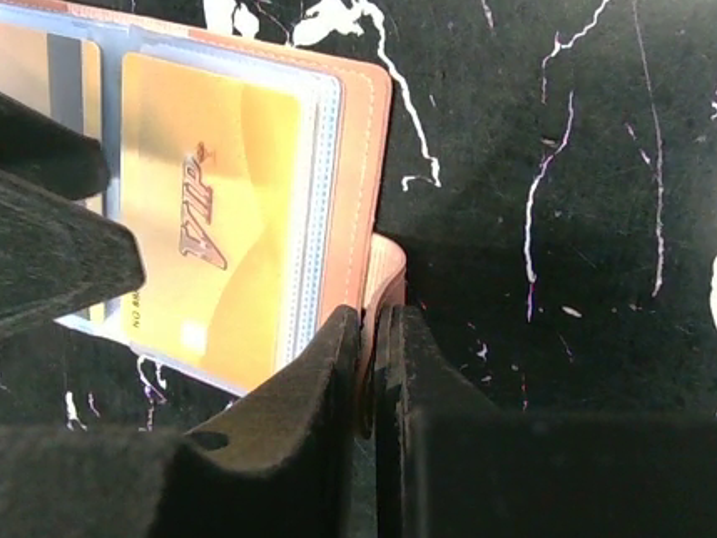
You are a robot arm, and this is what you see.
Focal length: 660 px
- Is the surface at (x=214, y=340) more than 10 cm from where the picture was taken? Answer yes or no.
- yes
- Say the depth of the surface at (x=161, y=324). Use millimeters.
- 198 mm
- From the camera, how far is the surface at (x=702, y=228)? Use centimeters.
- 13.1 cm
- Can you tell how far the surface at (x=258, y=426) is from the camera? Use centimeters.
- 8.2 cm
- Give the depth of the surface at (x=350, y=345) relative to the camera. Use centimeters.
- 12.7 cm
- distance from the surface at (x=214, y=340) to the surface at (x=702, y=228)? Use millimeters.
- 129 mm
